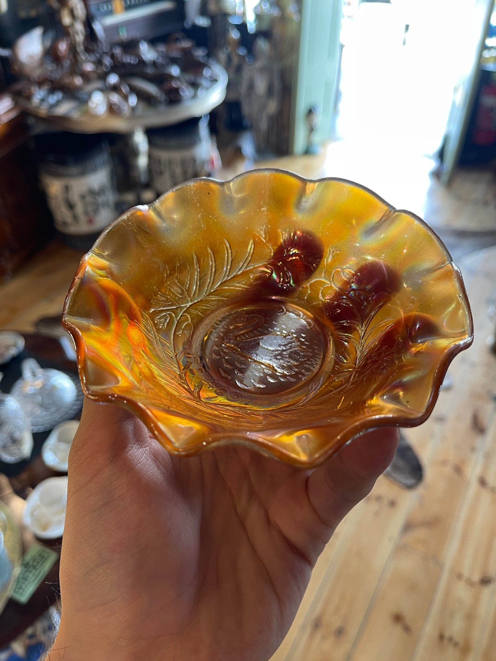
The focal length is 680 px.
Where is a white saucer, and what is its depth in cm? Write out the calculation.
Position in the image: (47, 508)
Edges: (40, 539), (54, 477)
Size in the image = √((54 − 40)² + (539 − 477)²) = 64 px
Physical size ≈ 9.9 cm
Distance from the camera = focal length × physical size / size in the image = 680 × 9.9 / 64 = 105.2 cm
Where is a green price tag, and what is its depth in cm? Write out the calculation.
Position in the image: (33, 571)
Edges: (16, 601), (47, 546)
Size in the image = √((47 − 16)² + (601 − 546)²) = 63 px
Physical size ≈ 9.2 cm
Distance from the camera = focal length × physical size / size in the image = 680 × 9.2 / 63 = 99.3 cm
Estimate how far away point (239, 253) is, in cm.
96.5
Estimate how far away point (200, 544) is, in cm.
85.9
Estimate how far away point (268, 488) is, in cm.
90.0
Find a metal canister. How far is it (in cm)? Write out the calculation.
Position in the image: (78, 184)
Edges: (67, 133), (90, 246)
Size in the image = √((90 − 67)² + (246 − 133)²) = 115 px
Physical size ≈ 33.4 cm
Distance from the camera = focal length × physical size / size in the image = 680 × 33.4 / 115 = 197.5 cm
